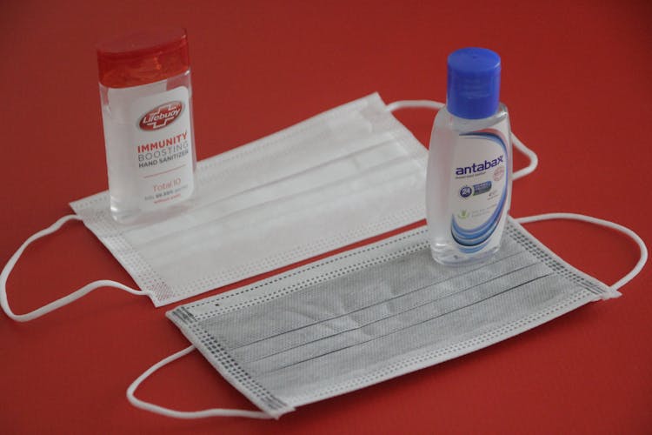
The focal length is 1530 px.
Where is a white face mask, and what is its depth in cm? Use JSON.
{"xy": [269, 207], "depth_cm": 79.4}
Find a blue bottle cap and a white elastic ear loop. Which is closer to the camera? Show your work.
Blue bottle cap: pixel (473, 83), depth ≈ 68.5 cm
White elastic ear loop: pixel (514, 137), depth ≈ 83.8 cm
Comparison: 68.5 < 83.8
Closer to the camera: blue bottle cap
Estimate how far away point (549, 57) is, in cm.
91.4
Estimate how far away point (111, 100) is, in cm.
74.8
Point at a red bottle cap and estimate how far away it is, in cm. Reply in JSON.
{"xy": [143, 57], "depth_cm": 74.0}
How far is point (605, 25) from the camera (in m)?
0.942
